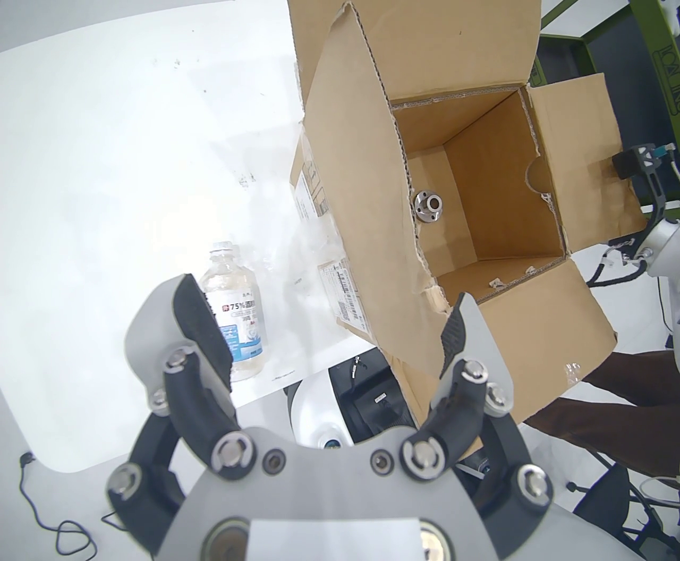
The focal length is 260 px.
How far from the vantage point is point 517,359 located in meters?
0.268

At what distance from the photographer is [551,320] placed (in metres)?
0.289

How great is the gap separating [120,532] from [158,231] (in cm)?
120.4

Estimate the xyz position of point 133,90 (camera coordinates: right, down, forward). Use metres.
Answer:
(-0.275, -0.271, 0.328)

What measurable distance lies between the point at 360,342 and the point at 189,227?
1.032 feet

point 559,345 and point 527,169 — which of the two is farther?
point 527,169

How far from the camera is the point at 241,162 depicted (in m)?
0.370

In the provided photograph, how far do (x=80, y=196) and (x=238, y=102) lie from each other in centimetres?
25.5

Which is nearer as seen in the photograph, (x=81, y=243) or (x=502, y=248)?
(x=81, y=243)

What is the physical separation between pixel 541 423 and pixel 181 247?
1310 mm

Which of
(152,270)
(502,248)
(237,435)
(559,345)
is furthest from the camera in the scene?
(502,248)

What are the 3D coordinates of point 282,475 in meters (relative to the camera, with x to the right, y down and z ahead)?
(-0.011, 0.043, 0.056)

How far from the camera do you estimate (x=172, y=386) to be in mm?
73

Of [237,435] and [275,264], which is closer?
[237,435]

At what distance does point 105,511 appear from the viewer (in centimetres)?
80.2

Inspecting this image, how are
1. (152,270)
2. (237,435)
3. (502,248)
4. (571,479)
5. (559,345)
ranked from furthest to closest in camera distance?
1. (571,479)
2. (502,248)
3. (152,270)
4. (559,345)
5. (237,435)

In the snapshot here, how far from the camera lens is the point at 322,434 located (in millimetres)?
672

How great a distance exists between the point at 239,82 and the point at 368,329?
16.00 inches

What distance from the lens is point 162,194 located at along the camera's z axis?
343 mm

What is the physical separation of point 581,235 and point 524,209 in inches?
3.25

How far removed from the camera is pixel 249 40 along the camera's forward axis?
36.7 cm

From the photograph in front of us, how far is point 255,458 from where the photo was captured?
0.190 feet

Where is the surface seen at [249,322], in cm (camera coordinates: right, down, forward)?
(-10.4, 4.9, 32.7)
